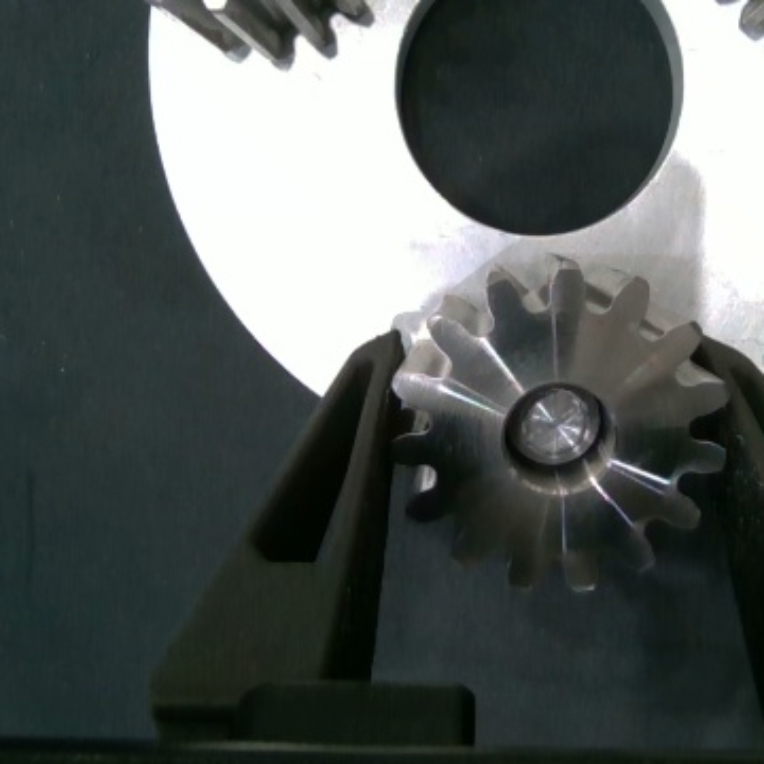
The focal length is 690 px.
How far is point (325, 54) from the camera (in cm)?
12.0
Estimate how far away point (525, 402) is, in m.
0.101
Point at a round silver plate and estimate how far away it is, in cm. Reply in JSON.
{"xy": [334, 242], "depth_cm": 12.6}
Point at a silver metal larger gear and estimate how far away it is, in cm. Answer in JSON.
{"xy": [561, 391], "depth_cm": 10.1}
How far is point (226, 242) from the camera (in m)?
0.126
